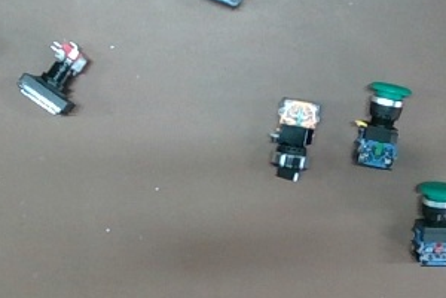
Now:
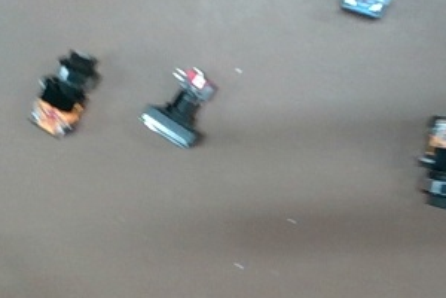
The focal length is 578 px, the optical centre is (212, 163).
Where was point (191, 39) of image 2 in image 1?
[68, 15]
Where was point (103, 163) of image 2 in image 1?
out of view
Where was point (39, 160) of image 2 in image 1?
out of view
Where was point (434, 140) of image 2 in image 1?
[282, 118]
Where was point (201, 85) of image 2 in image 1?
[76, 58]
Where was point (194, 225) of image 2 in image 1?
[66, 190]
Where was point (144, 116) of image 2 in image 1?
[21, 84]
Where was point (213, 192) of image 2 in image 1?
[85, 160]
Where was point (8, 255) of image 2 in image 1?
out of view
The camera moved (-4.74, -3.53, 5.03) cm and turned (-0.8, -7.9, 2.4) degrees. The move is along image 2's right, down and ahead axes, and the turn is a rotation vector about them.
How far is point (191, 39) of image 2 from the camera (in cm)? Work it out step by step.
In image 1: (68, 15)
Lens distortion: small
Corrected for the turn = (68, 15) rotated by (0.8, 7.9, -2.4) degrees = (144, 15)
Disparity in x = 144 - 191 = -47 px
Pixels from centre = 144 - 212 = -68 px
Depth = (focal length * move right - pixels from centre * move ahead) / disparity = (578 * (-4.74) - (-68) * 5.03) / (-47) = (-2739.72 - (-342.04)) / (-47) = -2397.68 / (-47) = 51.0 cm
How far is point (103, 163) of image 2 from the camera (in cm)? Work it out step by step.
In image 1: out of view, so can't triangulate
Estimated depth ≈ 54.7 cm
